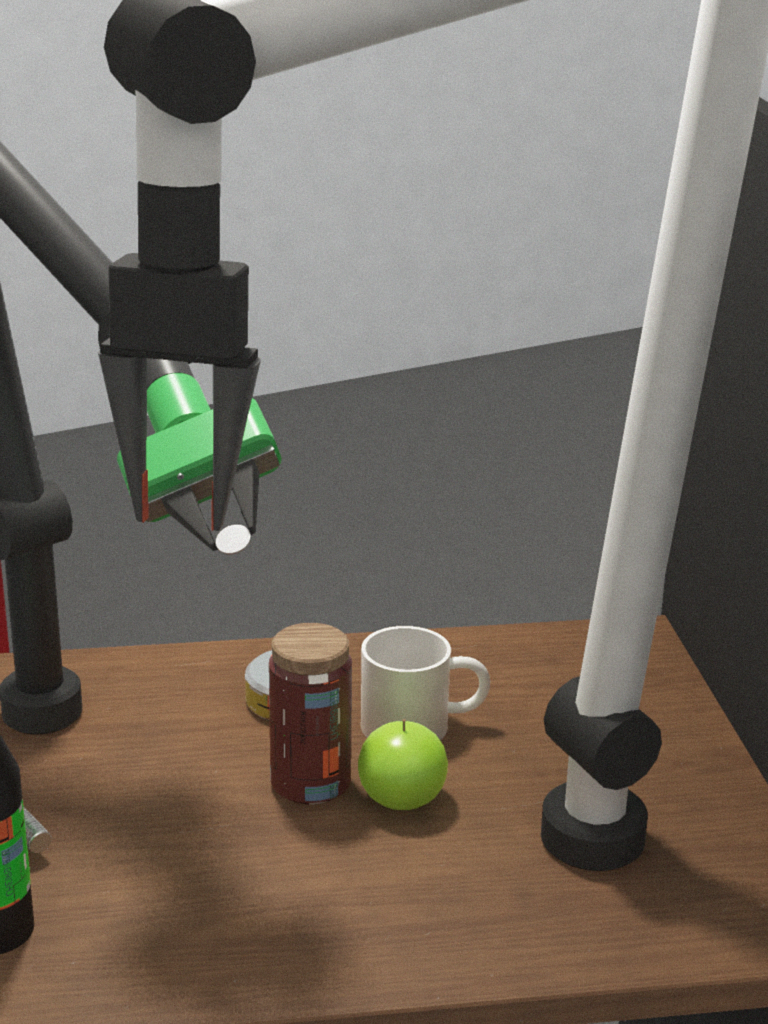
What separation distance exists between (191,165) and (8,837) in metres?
0.514

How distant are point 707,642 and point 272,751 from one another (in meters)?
0.444

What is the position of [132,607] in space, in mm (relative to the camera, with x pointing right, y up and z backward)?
(-500, -190, -3271)

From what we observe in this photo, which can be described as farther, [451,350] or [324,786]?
[451,350]

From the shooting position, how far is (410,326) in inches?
174.97

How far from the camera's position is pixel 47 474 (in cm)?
383.3

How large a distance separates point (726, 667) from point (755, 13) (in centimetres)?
64.7

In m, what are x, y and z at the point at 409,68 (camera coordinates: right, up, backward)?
(0.064, 1.114, -4.136)

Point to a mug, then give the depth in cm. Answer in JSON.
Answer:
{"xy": [412, 687], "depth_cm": 142.4}

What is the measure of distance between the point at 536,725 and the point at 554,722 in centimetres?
20.0

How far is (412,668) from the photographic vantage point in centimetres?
150.2

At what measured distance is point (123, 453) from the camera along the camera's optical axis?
1015mm

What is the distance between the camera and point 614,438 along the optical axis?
4083mm

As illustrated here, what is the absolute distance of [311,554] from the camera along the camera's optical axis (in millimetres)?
3491

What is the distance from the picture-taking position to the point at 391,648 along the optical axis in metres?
1.491

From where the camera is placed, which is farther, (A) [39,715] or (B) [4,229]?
(B) [4,229]

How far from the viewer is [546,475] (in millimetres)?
3877

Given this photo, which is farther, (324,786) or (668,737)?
(668,737)
